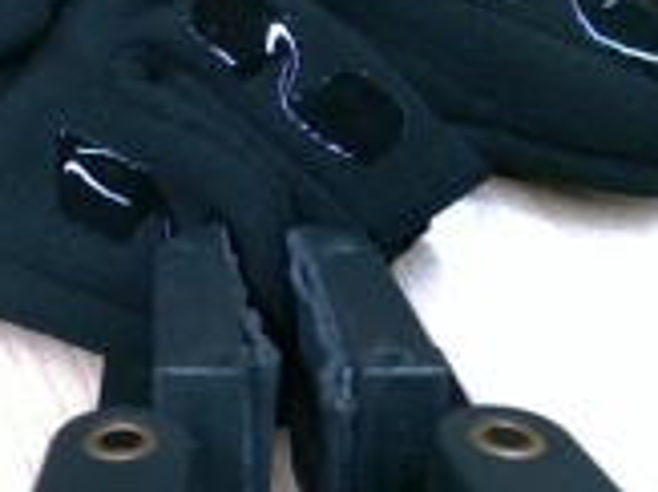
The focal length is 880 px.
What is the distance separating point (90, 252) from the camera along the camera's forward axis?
96mm

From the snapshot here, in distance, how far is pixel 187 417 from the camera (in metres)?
0.074

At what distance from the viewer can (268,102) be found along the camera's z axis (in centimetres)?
10.1

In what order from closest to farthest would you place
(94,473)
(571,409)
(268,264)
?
1. (94,473)
2. (268,264)
3. (571,409)

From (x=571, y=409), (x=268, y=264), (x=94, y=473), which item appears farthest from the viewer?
(x=571, y=409)

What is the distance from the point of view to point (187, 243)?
0.095 metres

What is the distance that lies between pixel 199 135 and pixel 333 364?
0.035m

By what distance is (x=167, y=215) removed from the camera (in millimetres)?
99

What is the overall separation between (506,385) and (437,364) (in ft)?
0.155

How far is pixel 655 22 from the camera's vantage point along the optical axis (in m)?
0.107

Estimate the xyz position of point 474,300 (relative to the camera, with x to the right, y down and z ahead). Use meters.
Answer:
(0.019, 0.007, 0.123)

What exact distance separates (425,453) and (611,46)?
2.16 inches

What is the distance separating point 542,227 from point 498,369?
0.070ft

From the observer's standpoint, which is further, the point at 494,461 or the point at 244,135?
the point at 244,135

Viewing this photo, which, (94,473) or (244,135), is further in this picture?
(244,135)

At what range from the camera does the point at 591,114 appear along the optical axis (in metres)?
0.105

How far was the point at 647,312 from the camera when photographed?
12.5 cm

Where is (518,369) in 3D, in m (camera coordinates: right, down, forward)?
(0.024, 0.016, 0.121)

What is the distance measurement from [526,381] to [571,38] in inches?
1.74

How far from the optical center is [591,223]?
12.9 cm

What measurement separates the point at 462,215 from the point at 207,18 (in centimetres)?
4.2

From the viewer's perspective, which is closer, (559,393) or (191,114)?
(191,114)

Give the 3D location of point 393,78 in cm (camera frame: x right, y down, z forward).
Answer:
(0.7, -1.9, 10.3)
